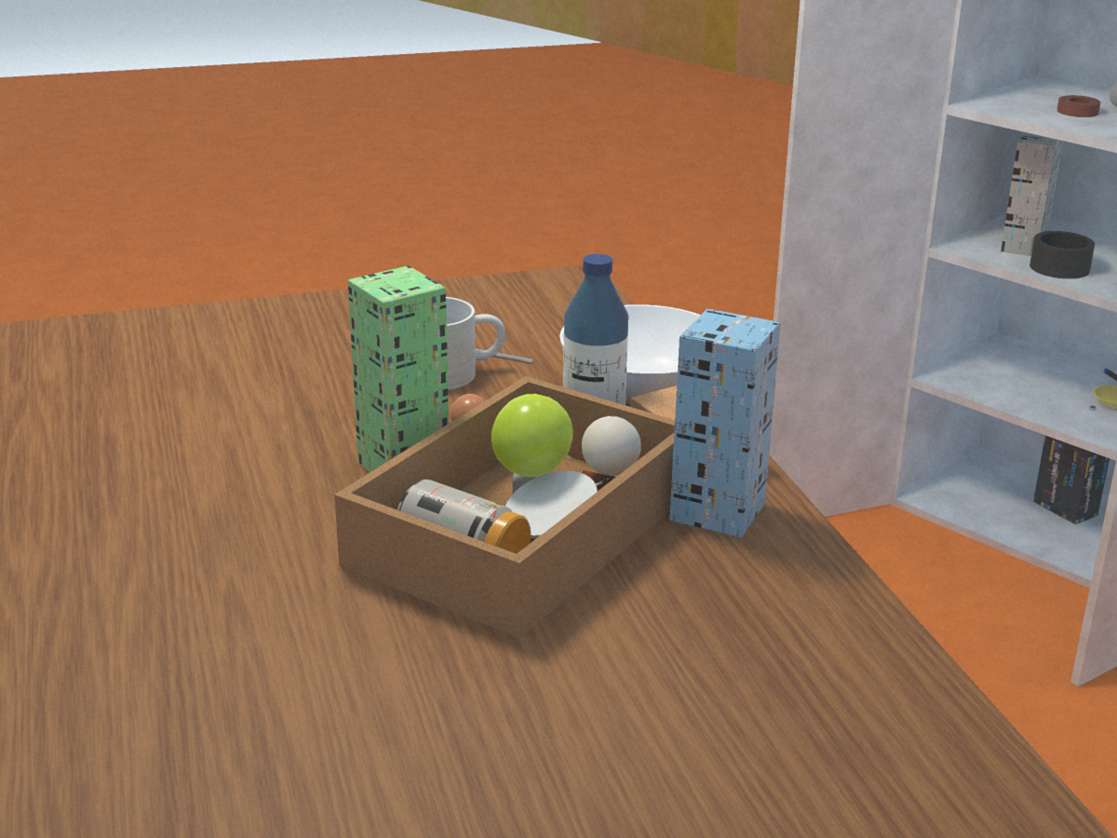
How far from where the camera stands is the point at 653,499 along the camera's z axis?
1417mm

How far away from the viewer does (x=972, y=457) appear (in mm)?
2910

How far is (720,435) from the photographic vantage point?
1374 mm

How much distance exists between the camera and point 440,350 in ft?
4.766

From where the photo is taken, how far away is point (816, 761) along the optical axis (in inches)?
44.31

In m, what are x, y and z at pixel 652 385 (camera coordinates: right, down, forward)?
(0.100, -0.035, 1.594)

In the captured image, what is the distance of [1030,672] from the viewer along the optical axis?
2.315m

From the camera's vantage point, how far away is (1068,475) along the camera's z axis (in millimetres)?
2673

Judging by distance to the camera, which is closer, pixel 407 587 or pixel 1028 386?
pixel 407 587

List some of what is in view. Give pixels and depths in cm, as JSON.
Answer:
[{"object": "coaster", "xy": [550, 498], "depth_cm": 139.9}, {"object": "bottle", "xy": [597, 334], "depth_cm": 150.4}]

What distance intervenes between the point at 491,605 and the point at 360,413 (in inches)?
12.43

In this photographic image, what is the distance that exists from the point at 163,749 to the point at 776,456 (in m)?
1.654

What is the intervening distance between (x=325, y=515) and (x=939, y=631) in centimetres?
130.9

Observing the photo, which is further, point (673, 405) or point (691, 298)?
point (691, 298)

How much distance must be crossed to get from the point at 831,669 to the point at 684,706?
0.134m

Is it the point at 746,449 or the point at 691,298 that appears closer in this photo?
the point at 746,449

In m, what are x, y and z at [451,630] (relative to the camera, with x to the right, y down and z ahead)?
(-0.091, 0.180, 1.271)

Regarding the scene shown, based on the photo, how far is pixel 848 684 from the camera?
3.971 feet
